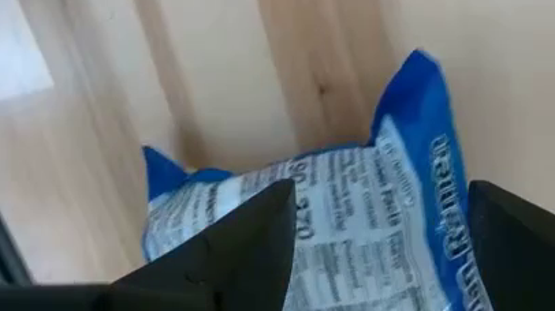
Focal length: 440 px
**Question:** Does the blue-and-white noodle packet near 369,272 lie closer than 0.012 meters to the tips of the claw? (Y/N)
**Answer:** N

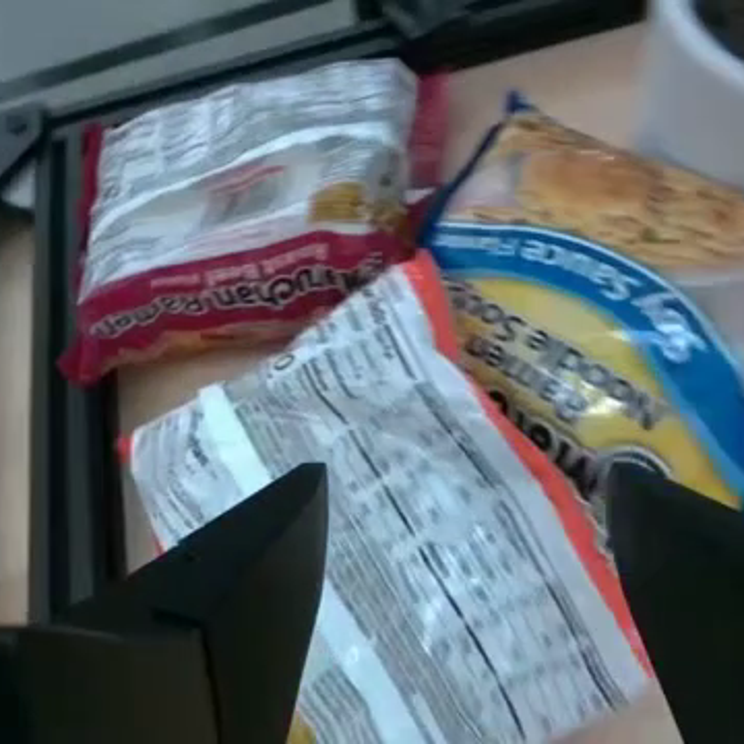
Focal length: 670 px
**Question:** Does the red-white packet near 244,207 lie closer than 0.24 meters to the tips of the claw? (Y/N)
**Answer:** Y

